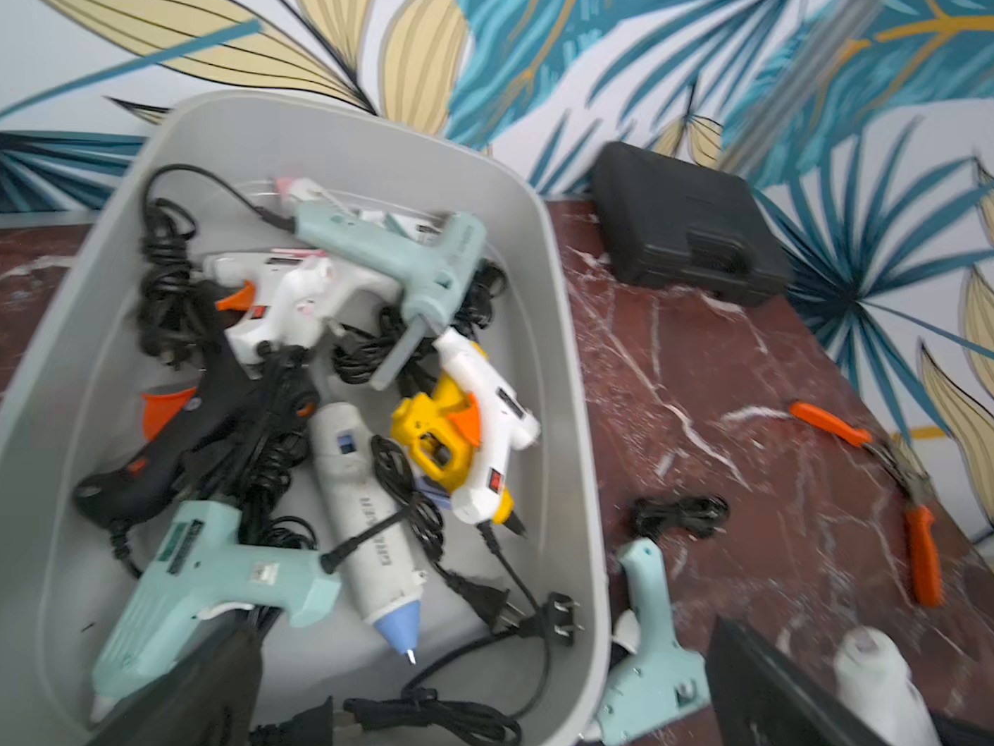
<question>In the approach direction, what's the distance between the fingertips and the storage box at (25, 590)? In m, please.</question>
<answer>0.105 m</answer>
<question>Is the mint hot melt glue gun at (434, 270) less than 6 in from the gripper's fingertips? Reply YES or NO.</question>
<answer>NO</answer>
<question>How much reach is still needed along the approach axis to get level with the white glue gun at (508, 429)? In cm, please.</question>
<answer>23.1 cm</answer>
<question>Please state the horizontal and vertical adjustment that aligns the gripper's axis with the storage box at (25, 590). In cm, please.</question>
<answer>left by 23.2 cm / down by 11.3 cm</answer>
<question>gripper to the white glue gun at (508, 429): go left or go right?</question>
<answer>right</answer>
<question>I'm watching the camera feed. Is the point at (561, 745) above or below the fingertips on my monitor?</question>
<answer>below</answer>
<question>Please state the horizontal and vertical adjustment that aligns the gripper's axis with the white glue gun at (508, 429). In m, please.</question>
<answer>right by 0.020 m / down by 0.104 m</answer>
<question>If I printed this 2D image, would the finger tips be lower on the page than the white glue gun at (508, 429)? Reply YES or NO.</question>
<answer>YES</answer>
